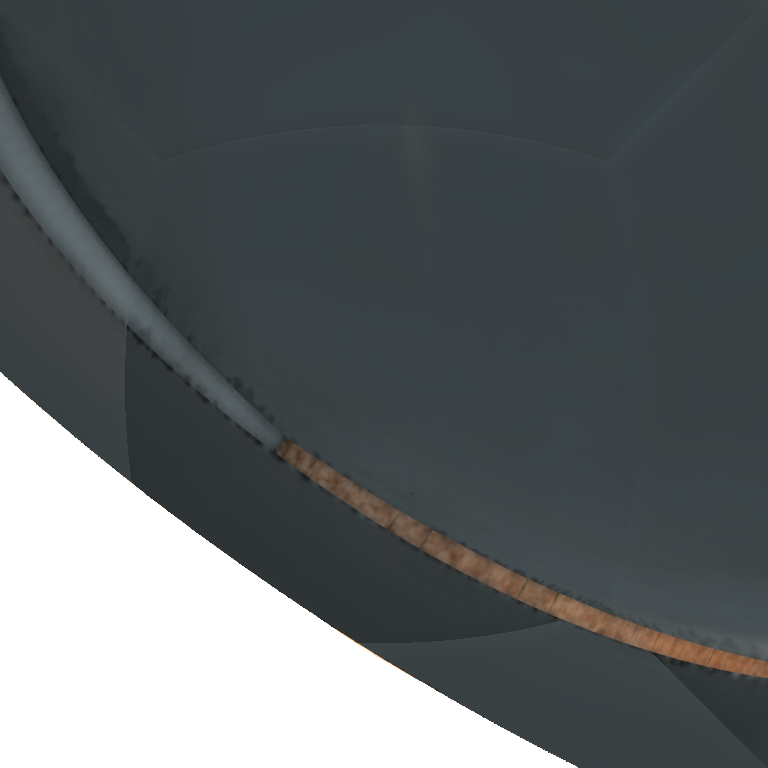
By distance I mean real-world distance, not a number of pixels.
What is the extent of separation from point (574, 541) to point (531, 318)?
0.922 feet

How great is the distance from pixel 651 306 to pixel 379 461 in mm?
427

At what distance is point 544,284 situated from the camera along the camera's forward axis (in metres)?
0.081

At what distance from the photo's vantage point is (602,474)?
139 millimetres

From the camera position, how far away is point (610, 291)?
0.224ft

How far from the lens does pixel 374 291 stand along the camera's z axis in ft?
0.433

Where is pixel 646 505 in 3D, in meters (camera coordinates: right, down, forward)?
(0.146, 0.067, 0.134)

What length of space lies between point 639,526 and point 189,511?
24.4 cm

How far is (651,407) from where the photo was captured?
0.284 ft

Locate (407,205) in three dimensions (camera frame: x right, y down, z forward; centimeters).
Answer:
(0.7, -5.2, 8.6)

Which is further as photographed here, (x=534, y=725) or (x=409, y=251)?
(x=409, y=251)

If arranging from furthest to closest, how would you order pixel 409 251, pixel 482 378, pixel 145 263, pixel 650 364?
1. pixel 145 263
2. pixel 482 378
3. pixel 409 251
4. pixel 650 364

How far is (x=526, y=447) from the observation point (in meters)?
0.166

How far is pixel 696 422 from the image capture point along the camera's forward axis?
0.076 metres

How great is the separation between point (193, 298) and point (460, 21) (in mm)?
382

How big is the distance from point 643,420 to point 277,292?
197 millimetres

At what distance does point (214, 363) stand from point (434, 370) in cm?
73.9

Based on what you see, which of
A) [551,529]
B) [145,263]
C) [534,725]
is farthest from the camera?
[145,263]

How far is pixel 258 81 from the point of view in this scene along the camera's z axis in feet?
0.215

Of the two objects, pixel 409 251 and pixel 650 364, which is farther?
pixel 409 251

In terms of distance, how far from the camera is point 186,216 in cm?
16.8

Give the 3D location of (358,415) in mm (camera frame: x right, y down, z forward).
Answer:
(-24, 30, 313)

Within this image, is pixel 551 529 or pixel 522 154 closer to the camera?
pixel 522 154
